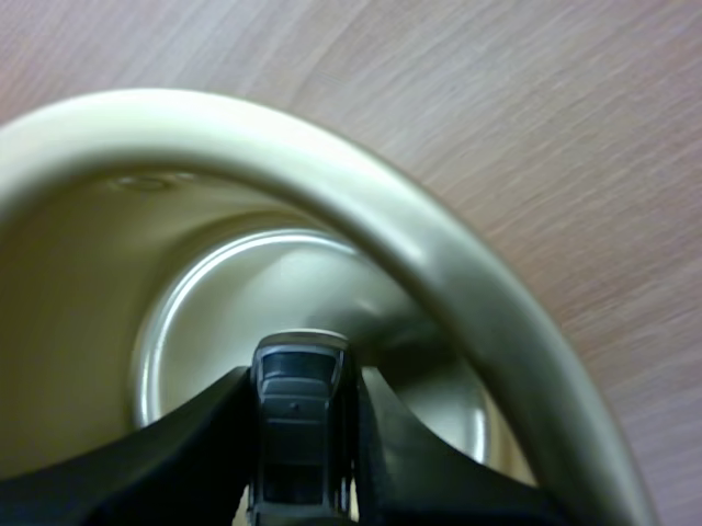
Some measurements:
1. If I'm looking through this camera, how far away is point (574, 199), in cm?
That's 10.6 centimetres.
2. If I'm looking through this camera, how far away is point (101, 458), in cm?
That's 6.5 centimetres.
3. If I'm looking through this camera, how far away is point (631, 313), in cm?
That's 10.4 centimetres.
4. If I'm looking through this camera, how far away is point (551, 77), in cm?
That's 10.5 centimetres.
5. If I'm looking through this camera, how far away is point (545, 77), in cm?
That's 10.5 centimetres.
